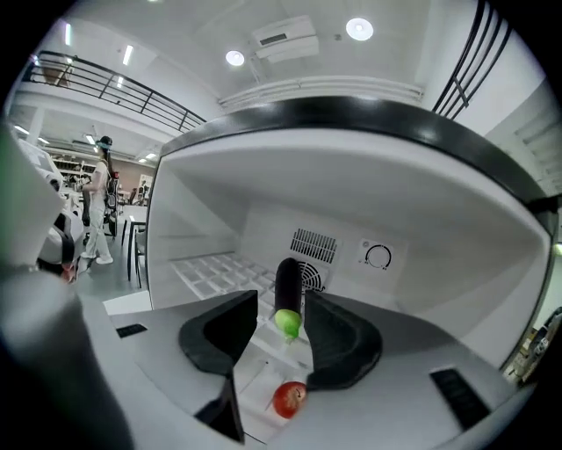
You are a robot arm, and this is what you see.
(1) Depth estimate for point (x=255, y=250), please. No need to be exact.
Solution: Point (x=255, y=250) is at a depth of 0.30 metres.
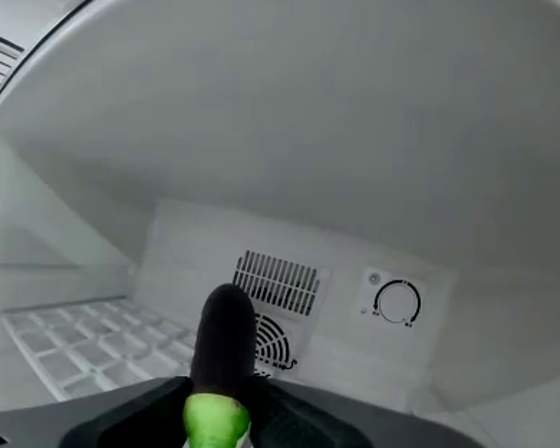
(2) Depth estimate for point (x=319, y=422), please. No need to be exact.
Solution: Point (x=319, y=422) is at a depth of 0.06 metres.
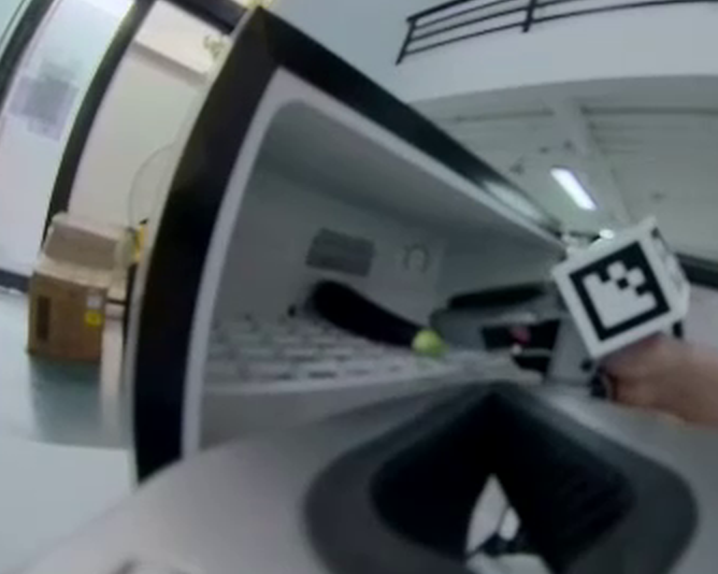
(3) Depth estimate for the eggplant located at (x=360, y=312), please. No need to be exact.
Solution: The eggplant located at (x=360, y=312) is at a depth of 0.35 metres.
